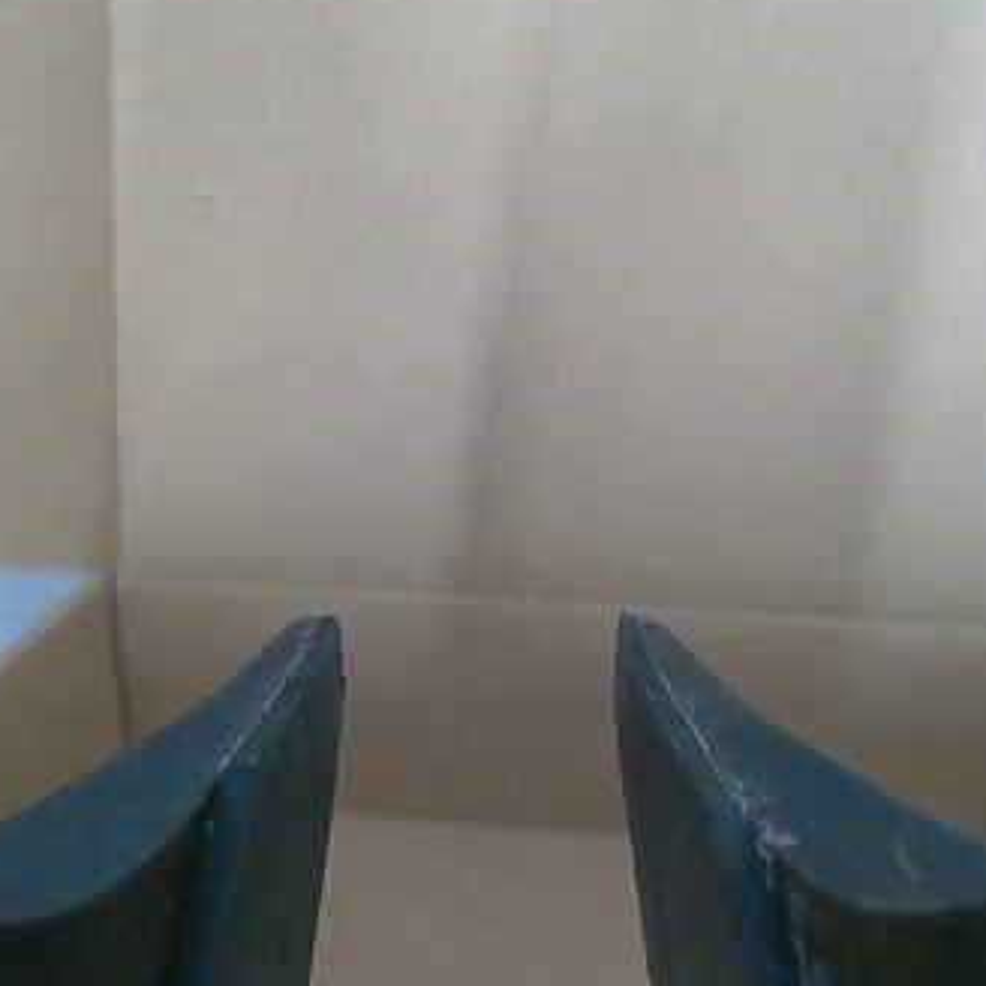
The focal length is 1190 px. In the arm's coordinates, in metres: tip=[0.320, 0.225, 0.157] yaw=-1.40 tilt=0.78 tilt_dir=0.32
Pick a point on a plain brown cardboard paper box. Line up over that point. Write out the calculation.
Plain brown cardboard paper box: pixel (852, 220)
Where the gripper would land: (561, 510)
Offset right in the image ~ 0.066 m
Offset up in the image ~ 0.068 m
Image right, in the arm's axes = (cos(yaw), sin(yaw)) = (cos(-1.40), sin(-1.40)) = (0.170, -0.985)
Image up, in the arm's axes = (-sin(yaw), cos(yaw)) = (0.985, 0.170)
Move = offset right * image right + offset up * image up = 0.066 * (0.170, -0.985) + 0.068 * (0.985, 0.170) = (0.078, -0.053) m
Target = tip + move = (0.320, 0.225) + (0.078, -0.053) = (0.398, 0.172) m
Length of the move = sqrt(0.078**2 + (-0.053)**2) = 0.094 m
Lined up before the move (within 0.02 m)? 0.094 >= 0.02, so no
